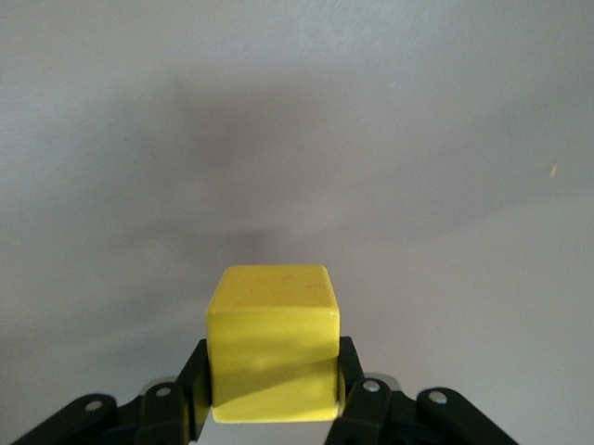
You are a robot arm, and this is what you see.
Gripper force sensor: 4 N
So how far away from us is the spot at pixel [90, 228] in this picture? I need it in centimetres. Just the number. 25.2
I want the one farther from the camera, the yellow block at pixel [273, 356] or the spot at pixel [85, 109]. spot at pixel [85, 109]
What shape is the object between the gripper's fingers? It is shaped like a cube with slightly rounded edges.
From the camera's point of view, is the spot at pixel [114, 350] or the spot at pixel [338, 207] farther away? spot at pixel [114, 350]
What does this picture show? A yellow block is held between two black gripper fingers above a plain grey surface.
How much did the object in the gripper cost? The photo can't tell.
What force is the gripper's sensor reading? 4 N
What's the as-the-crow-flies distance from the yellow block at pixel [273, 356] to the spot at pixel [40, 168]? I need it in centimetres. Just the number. 20.6
